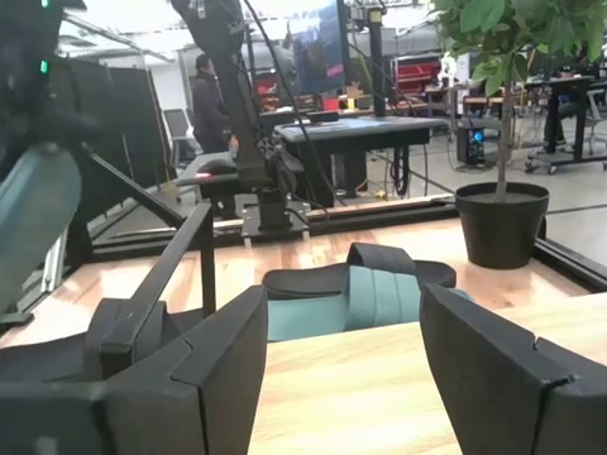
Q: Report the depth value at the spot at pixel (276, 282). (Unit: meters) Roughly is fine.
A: 0.52 m
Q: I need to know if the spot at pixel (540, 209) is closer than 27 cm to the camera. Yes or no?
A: no
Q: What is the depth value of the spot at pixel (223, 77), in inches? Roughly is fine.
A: 25 in
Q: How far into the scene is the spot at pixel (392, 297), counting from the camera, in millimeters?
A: 395 mm
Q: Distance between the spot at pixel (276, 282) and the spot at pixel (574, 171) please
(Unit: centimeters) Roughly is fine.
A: 463 cm
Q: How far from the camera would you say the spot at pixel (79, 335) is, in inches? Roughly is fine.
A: 17 in
